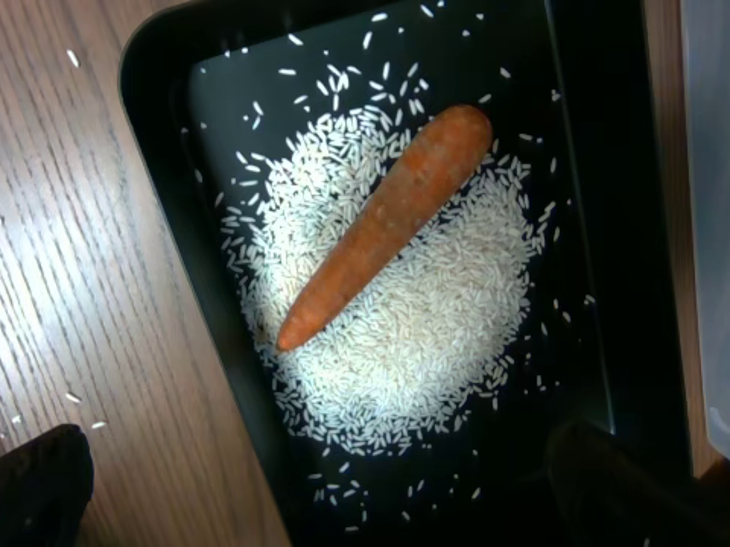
To pick up the carrot, how wide is it across?

~0.022 meters.

How long is the carrot in reality?

~0.128 meters.

